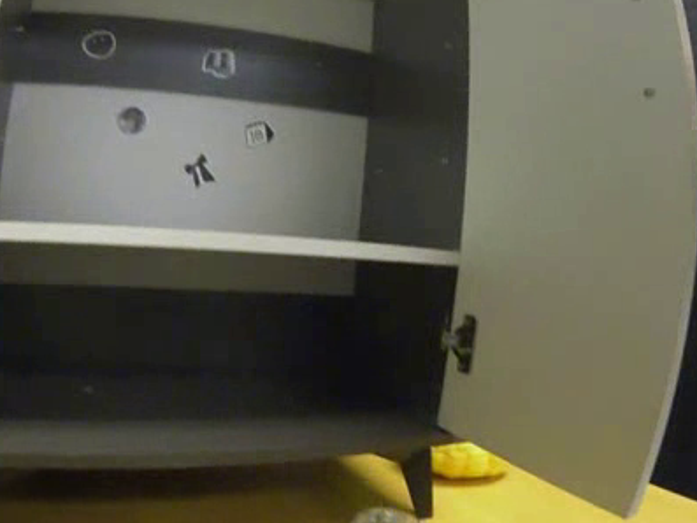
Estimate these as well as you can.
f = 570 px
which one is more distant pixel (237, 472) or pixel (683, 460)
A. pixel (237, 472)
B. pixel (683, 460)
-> B
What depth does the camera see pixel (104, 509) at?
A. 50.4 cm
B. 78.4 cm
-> A
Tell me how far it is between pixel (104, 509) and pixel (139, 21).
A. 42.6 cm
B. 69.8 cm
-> B
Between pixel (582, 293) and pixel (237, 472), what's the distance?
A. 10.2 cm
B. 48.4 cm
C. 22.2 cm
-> B
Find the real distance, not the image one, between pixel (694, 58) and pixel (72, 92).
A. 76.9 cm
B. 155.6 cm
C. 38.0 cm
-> B
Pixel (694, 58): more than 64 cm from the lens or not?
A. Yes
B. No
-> A
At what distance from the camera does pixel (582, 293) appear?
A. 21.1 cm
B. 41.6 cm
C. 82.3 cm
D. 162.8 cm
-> B
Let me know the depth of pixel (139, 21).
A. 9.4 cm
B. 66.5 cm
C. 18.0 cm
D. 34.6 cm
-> B
